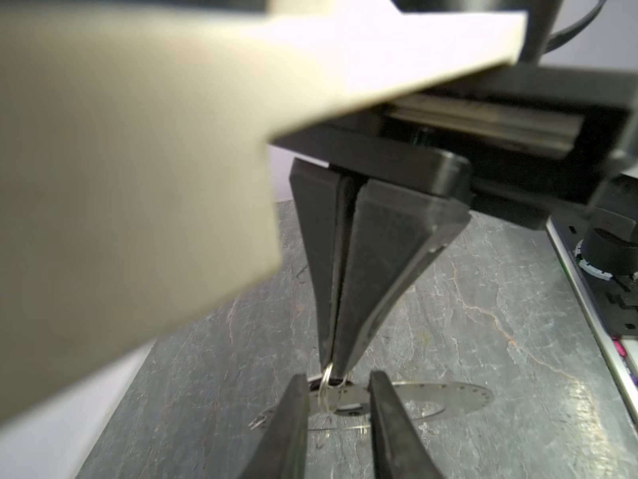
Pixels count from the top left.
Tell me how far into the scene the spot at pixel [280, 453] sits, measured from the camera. The depth is 6.4 cm.
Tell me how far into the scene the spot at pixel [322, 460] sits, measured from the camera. The depth is 32.7 cm.
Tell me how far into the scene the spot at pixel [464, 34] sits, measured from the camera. The depth is 4.8 cm.
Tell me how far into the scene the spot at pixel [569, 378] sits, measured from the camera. The depth is 28.9 cm.
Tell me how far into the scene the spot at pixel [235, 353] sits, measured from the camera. The depth is 47.6 cm.
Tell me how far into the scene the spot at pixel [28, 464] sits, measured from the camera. The depth is 42.2 cm.
